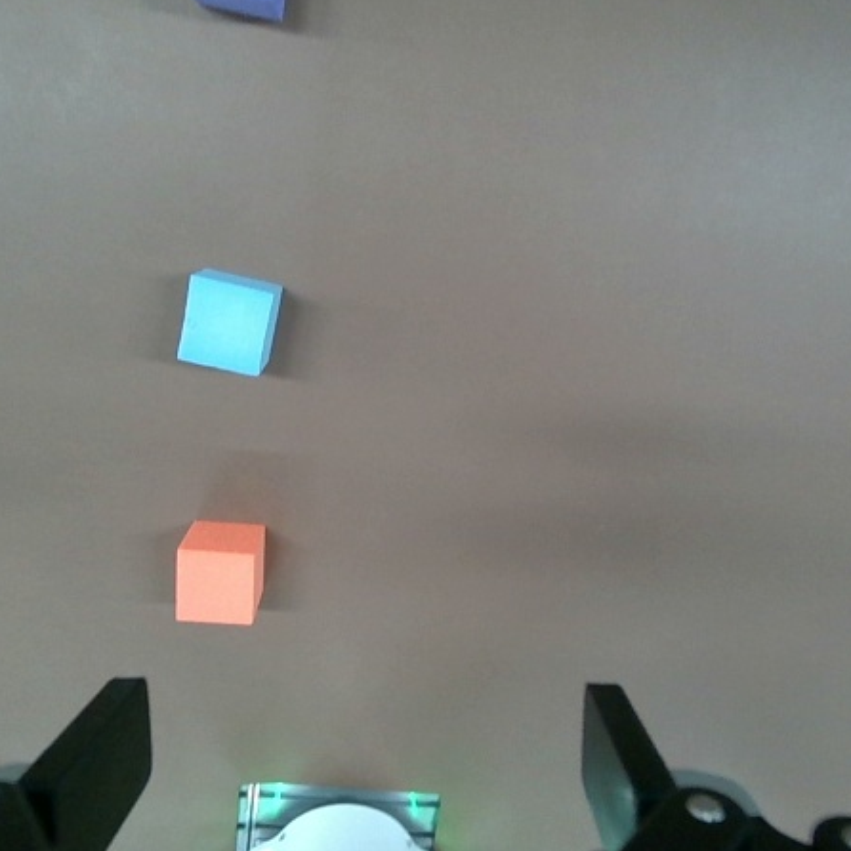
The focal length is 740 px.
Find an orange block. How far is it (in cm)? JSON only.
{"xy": [220, 556], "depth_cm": 58.0}
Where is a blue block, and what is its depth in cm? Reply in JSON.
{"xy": [229, 308], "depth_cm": 52.2}
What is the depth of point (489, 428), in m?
0.626
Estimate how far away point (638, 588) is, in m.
0.680
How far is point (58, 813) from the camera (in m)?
0.113
